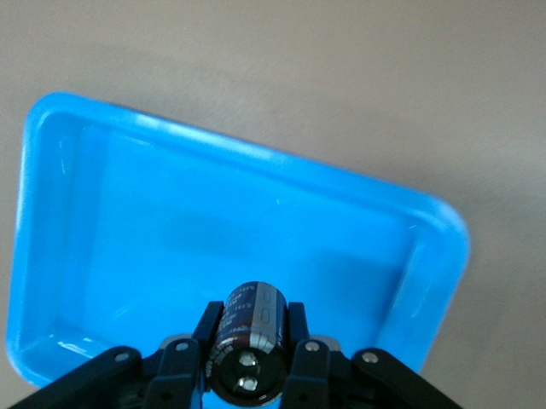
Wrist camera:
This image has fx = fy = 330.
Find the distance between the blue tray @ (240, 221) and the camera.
26.2 centimeters.
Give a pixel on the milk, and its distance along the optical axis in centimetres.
This photo doesn't show any milk.
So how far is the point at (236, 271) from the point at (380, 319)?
~11.9 centimeters
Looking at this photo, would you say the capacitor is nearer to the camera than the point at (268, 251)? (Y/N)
Y
